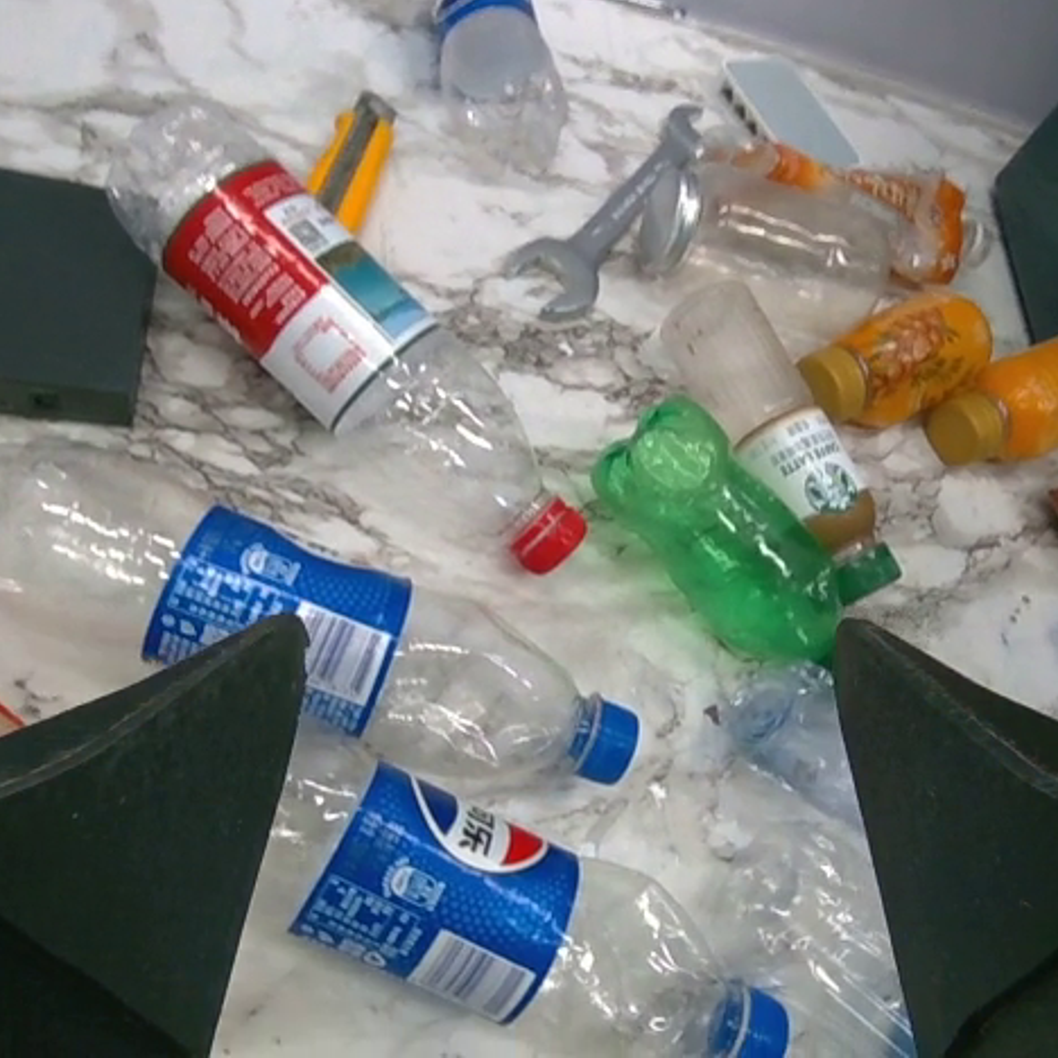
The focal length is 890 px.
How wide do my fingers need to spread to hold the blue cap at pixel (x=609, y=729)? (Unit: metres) 0.023m
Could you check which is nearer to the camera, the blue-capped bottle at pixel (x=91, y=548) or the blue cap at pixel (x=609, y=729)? the blue-capped bottle
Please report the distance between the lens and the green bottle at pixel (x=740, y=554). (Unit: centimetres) 38.0cm
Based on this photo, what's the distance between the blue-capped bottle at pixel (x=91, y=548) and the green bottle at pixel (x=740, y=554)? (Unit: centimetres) 24.2cm
